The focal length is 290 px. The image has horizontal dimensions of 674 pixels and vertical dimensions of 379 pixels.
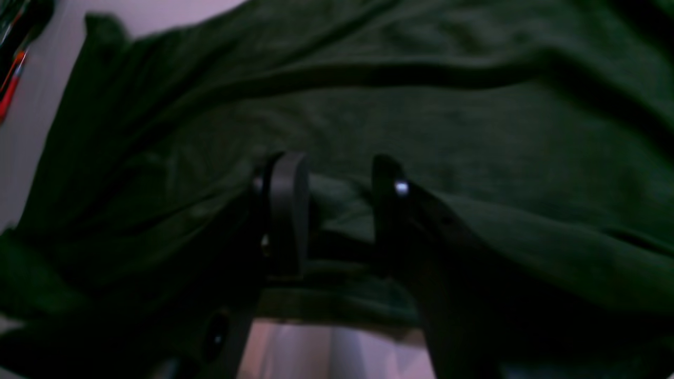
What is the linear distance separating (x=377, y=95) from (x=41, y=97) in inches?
19.75

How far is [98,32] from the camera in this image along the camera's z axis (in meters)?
0.36

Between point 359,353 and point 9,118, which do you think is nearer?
point 359,353

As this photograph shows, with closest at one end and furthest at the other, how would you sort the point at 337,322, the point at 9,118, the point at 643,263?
1. the point at 643,263
2. the point at 337,322
3. the point at 9,118

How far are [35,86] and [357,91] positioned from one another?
1.714 ft

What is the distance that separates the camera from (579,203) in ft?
0.47

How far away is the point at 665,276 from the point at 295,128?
0.21 metres

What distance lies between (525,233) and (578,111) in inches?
2.93

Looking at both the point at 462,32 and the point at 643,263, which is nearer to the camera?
the point at 643,263

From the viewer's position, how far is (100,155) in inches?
11.61

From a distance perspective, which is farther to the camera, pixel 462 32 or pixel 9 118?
pixel 9 118

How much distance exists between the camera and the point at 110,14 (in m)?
0.36

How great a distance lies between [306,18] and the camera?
0.803 feet

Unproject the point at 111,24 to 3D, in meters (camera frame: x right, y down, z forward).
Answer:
(-0.277, -0.204, 0.350)

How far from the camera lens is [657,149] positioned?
13.6 cm

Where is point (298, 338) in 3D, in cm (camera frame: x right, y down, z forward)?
(-2.4, 9.3, 18.1)

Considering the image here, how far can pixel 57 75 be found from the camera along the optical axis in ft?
1.33

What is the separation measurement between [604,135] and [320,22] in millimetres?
208

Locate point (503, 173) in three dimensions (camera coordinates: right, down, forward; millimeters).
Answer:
(91, -9, 158)

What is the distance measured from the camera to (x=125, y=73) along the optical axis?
31.2 cm

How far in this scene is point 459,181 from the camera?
0.543ft

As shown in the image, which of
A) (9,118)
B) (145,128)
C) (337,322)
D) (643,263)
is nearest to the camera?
(643,263)

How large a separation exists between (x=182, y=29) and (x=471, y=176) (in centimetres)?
30.9
